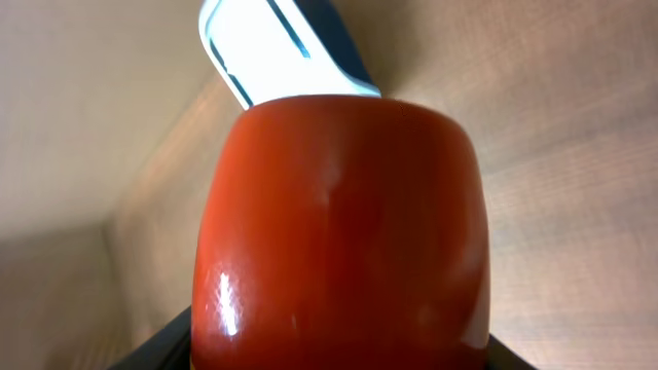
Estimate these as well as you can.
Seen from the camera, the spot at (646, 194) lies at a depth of 16.7 cm.
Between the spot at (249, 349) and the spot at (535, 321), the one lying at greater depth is the spot at (535, 321).
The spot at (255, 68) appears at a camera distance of 24.2 cm.
